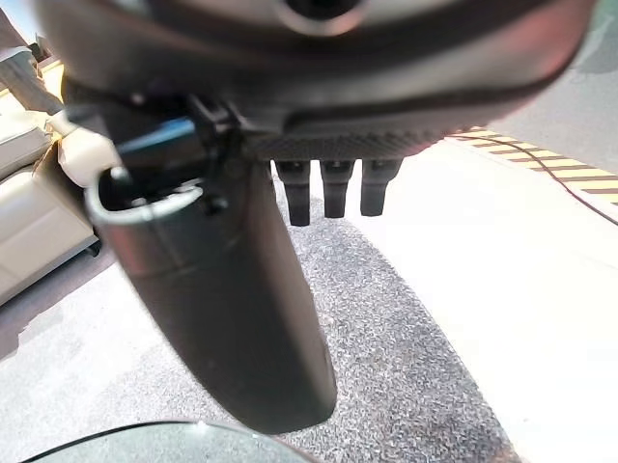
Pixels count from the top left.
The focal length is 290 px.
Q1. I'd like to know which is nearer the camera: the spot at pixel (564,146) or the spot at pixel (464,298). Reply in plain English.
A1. Looking at the spot at pixel (564,146) and the spot at pixel (464,298), what sits nearer the lens is the spot at pixel (464,298).

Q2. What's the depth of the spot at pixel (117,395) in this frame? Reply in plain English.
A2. Measured from the camera, the spot at pixel (117,395) is 58.9 cm away.

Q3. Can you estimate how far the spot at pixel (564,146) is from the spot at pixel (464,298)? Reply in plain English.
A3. The distance of the spot at pixel (464,298) from the spot at pixel (564,146) is about 46.0 cm.

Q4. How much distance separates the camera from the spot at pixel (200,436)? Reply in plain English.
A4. The spot at pixel (200,436) sits 15.7 cm from the camera.

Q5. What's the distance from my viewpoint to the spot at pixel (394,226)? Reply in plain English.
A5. The spot at pixel (394,226) appears at a camera distance of 63.0 cm.

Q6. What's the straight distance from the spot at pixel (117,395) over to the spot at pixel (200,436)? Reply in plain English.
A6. The spot at pixel (200,436) lies at a distance from the spot at pixel (117,395) of about 57.9 cm.

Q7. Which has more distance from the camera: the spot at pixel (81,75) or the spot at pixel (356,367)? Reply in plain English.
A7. Comparing the spot at pixel (356,367) with the spot at pixel (81,75), the object at greater depth is the spot at pixel (356,367).

